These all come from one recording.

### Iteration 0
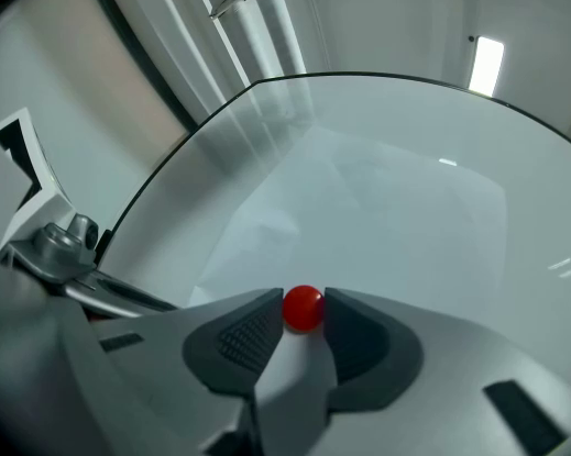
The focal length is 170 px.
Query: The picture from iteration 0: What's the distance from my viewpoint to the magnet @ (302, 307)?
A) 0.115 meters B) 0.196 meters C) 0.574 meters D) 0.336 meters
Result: A) 0.115 meters
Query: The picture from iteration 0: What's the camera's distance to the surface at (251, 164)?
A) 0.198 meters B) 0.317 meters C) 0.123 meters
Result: A) 0.198 meters

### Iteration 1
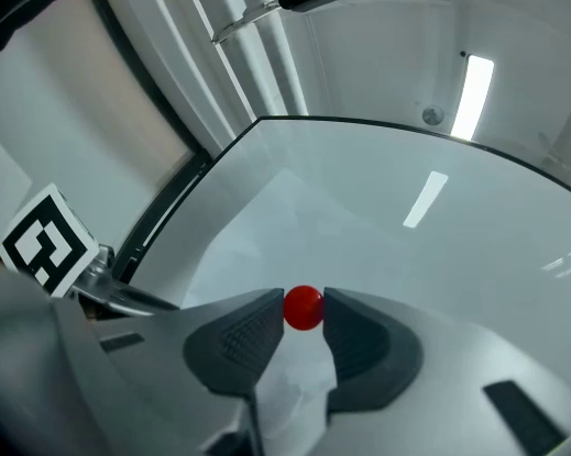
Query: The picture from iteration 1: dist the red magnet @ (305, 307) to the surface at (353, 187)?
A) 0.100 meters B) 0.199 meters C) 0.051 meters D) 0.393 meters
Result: B) 0.199 meters
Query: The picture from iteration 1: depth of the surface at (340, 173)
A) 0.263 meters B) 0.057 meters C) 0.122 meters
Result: A) 0.263 meters
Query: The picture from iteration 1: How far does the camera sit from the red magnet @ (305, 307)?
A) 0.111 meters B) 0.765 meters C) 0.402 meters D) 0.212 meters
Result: A) 0.111 meters
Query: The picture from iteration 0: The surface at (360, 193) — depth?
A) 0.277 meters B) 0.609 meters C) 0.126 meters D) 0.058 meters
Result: C) 0.126 meters
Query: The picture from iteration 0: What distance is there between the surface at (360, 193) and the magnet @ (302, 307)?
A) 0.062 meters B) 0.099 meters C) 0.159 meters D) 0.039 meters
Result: B) 0.099 meters
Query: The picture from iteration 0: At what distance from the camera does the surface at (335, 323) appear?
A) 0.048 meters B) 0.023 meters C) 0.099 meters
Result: C) 0.099 meters
